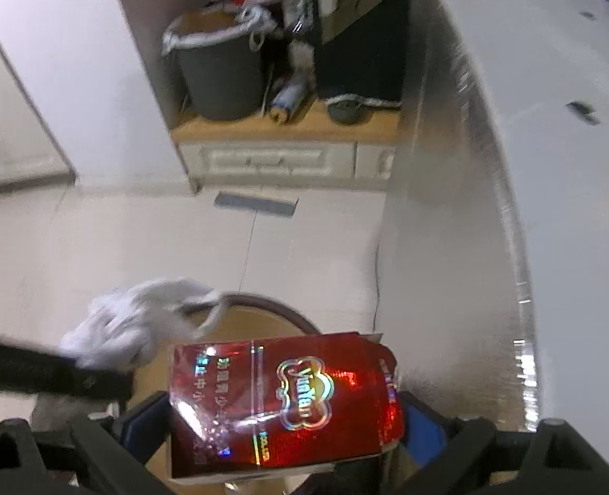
<question>How far from the camera would you say the point at 345,350 is? [centimetres] Number only.</question>
<answer>12.6</answer>
<question>quick q: the point at 419,11 farther from cam than the point at 387,271? True or false?</question>
<answer>False</answer>
<question>For this image, determine the depth of the point at 140,445. [centimetres] Number only.</question>
<answer>9.2</answer>
<question>Which is closer to the camera if you compare the point at 383,10 and the point at 380,80?</question>
<answer>point at 383,10</answer>
